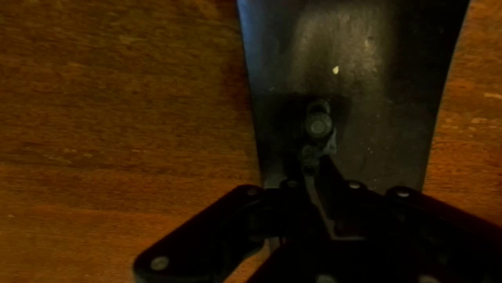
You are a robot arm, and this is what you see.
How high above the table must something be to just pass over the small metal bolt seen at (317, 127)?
Roughly 0.027 metres.
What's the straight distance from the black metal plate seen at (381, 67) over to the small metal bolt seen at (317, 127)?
Roughly 0.045 metres.
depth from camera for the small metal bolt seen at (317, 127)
Roughly 0.151 metres.
